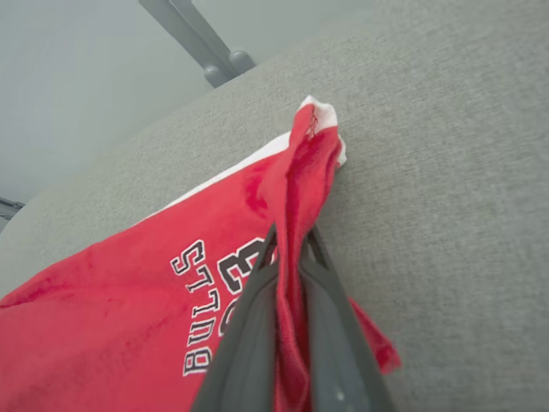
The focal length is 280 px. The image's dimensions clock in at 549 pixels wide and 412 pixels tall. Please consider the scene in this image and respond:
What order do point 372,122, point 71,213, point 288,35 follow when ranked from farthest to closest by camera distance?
point 288,35
point 71,213
point 372,122

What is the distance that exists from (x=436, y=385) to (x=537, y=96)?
0.431 feet

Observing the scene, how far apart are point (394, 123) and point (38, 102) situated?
827 mm

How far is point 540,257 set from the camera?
9.9 centimetres

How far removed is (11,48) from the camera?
0.541m

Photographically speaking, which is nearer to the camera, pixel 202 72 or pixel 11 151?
pixel 202 72

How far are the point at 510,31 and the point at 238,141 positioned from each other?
0.178 m

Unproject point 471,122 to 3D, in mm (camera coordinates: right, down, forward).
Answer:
(95, -40, 132)

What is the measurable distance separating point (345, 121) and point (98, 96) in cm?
68.7

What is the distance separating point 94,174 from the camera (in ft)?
1.186

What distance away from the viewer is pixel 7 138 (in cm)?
76.4

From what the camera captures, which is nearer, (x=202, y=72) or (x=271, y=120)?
(x=271, y=120)

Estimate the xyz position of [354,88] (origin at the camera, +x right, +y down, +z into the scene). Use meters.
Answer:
(0.052, -0.076, 0.181)

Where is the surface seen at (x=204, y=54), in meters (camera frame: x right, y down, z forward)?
(-0.139, -0.304, 0.564)

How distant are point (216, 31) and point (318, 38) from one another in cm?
37.0

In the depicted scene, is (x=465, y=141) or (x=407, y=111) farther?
(x=407, y=111)

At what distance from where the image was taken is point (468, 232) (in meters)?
0.114

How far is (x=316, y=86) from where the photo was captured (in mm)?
203

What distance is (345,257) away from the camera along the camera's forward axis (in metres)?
0.138

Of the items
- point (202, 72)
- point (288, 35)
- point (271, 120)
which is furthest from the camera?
point (202, 72)

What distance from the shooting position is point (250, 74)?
10.94 inches

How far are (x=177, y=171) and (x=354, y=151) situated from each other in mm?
158

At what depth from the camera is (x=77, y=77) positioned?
0.606m
